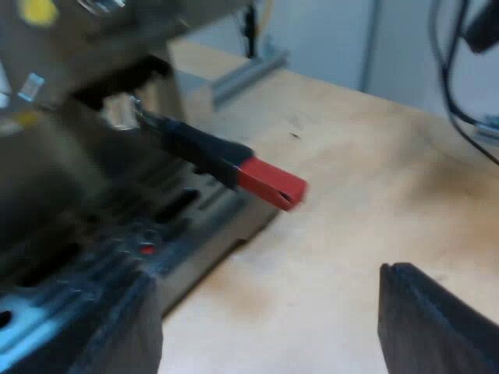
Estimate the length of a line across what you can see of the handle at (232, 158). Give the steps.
True size ≈ 3.1 cm
Edge pixels: (221, 181), (240, 144)
Size in the image = √((240 − 221)² + (181 − 144)²) = 42 px
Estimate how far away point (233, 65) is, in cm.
79.8
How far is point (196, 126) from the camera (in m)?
0.60
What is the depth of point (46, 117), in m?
0.38
